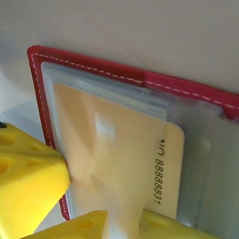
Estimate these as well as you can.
(1) Less than 1.7 inches from the camera: is that where the yellowish credit card seen at (112, 148) is? Answer yes or no.
Solution: no
(2) Straight-line distance, the point at (73, 138) to the yellowish credit card seen at (112, 148)?
Solution: about 0.9 inches
(3) Between the point at (159, 142) and the point at (234, 172), how far is it?
Solution: about 0.8 inches
(4) How far would I have to move to get from the point at (166, 100) to the point at (78, 223) in a straight line?
Solution: about 1.8 inches
(5) What's the length of the vector from the point at (131, 124) to the point at (33, 52)?
Solution: about 2.3 inches
(6) Is the point at (33, 52) less than 6 inches out from the lens? Answer yes or no.
Solution: yes
(7) Less than 1.1 inches from the camera: is that where the point at (234, 172) is? Answer yes or no.
Solution: no
(8) Distance of the point at (73, 138) from the lens?
Solution: about 4.1 inches
